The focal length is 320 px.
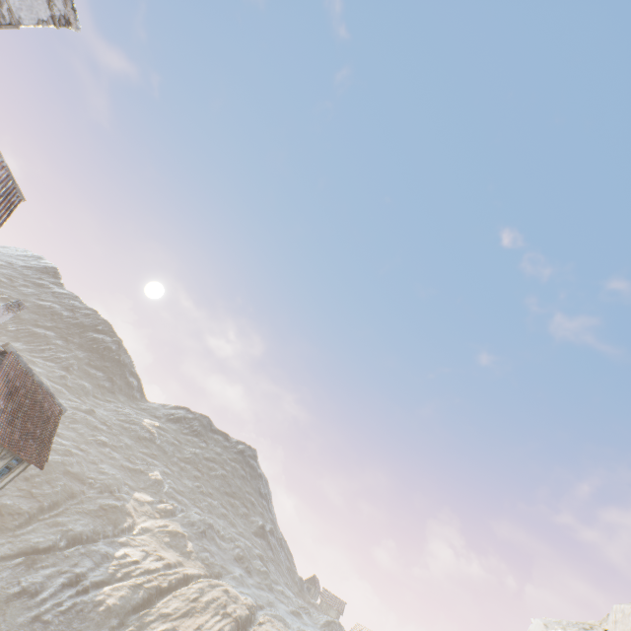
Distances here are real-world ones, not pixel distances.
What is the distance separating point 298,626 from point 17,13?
234ft

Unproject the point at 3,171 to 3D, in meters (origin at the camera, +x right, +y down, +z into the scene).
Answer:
(-12.80, -5.92, 12.94)

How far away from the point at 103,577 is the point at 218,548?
29.3 metres

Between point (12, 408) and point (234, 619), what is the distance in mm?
39894

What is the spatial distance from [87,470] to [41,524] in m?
16.8

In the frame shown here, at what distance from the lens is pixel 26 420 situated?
17328 mm

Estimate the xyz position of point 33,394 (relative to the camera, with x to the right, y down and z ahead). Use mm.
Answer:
(-16004, 4497, 17875)

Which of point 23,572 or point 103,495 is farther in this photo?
point 103,495

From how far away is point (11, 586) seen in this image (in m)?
27.9

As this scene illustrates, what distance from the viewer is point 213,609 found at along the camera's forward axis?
3838 centimetres

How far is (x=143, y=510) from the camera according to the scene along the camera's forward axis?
53.6m

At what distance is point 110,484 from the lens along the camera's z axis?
52.8 m

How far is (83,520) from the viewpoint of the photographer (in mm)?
40719

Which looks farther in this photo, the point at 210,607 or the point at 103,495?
the point at 103,495

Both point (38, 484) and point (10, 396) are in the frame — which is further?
point (38, 484)

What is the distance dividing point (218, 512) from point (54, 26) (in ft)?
293

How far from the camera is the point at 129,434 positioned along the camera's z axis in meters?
79.1

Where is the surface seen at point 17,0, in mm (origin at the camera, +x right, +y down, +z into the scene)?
(-10561, -11154, 11172)

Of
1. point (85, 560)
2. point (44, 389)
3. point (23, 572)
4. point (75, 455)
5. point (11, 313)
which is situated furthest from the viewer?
point (75, 455)

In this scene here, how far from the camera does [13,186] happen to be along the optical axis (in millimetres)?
13555

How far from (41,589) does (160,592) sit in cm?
1346

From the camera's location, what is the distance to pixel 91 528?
132 ft

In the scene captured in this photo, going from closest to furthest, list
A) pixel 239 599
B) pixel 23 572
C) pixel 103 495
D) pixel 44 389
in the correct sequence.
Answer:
pixel 44 389, pixel 23 572, pixel 239 599, pixel 103 495
